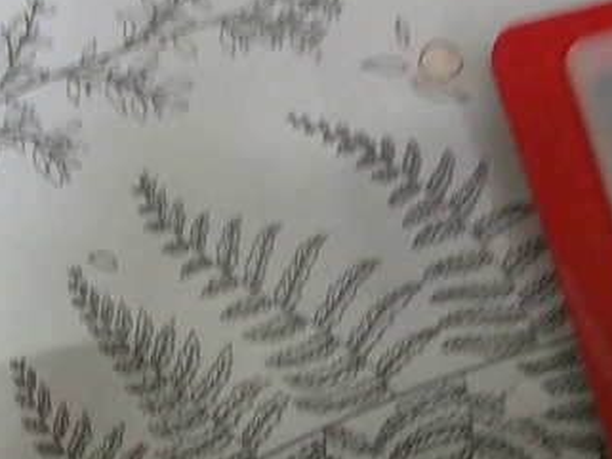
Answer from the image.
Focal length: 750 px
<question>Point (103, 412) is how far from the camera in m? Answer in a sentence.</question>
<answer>The distance from the camera to point (103, 412) is 0.130 m.</answer>
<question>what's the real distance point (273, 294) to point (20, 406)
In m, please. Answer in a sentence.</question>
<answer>Going straight from point (273, 294) to point (20, 406) covers 0.047 m.</answer>
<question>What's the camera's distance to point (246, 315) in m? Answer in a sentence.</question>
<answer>The range from the camera to point (246, 315) is 0.128 m.</answer>
